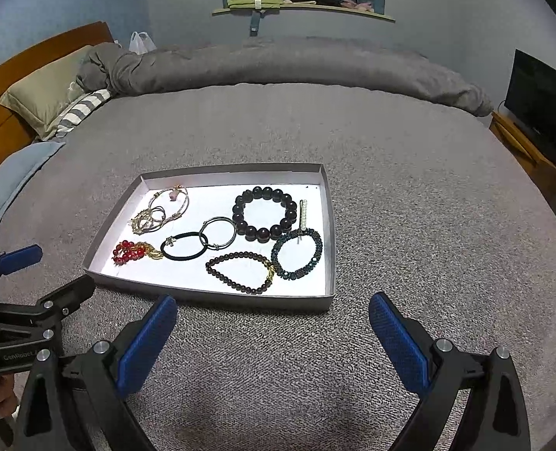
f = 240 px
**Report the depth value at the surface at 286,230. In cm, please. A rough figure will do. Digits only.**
28

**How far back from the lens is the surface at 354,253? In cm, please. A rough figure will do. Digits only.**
26

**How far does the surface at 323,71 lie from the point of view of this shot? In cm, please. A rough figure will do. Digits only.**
64

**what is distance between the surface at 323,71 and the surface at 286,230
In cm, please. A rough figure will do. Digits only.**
63

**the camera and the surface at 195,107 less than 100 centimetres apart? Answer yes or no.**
yes

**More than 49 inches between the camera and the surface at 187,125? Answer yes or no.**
no

